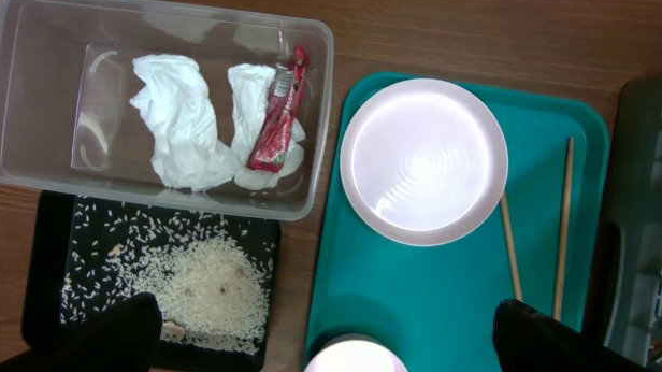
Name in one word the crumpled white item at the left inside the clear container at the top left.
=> tissue
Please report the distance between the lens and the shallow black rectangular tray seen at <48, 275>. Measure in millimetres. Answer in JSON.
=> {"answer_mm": 389}
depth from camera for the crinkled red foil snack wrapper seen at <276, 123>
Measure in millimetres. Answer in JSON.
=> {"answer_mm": 367}
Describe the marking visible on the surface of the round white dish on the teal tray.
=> It has faint concentric rings around its center.
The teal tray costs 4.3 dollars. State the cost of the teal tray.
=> The teal tray costs 4.3 dollars.
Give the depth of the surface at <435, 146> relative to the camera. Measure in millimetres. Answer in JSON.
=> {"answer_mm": 400}
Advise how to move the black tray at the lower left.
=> Keep it level to avoid spills.
